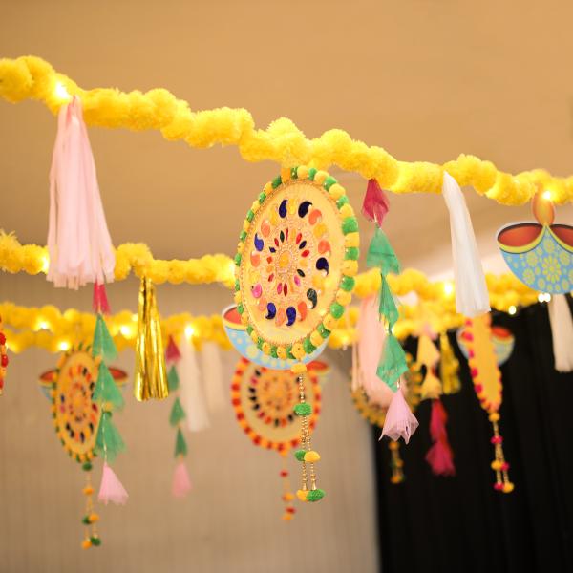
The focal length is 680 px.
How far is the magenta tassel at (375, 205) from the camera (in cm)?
224.0
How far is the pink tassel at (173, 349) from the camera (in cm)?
376.4
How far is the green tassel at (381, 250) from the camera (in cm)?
217.0
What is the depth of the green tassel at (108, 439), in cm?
284.4
